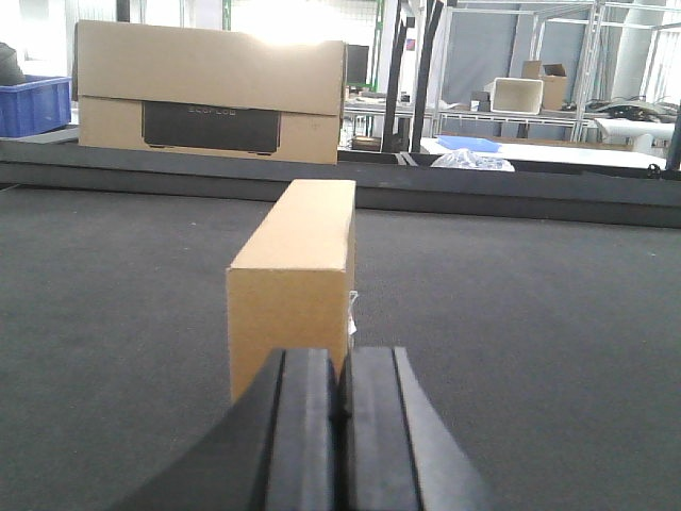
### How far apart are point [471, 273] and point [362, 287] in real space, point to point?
Around 16 centimeters.

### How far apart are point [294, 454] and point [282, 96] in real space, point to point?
Around 91 centimeters.

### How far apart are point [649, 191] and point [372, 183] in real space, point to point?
Around 50 centimeters.

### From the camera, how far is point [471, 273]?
It's 68 centimeters away.

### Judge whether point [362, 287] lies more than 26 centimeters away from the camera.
yes

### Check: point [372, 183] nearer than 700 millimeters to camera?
no

